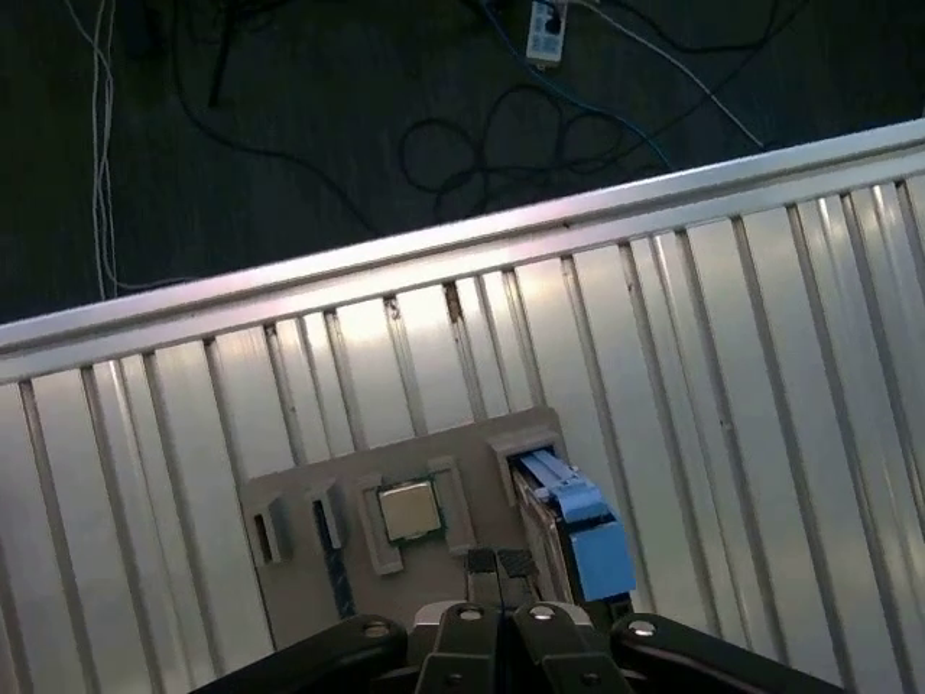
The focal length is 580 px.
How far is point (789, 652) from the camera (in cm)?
37.8
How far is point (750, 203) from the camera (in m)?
0.385
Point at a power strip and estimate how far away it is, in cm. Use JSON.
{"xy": [538, 44], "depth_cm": 123.6}
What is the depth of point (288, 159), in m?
1.218
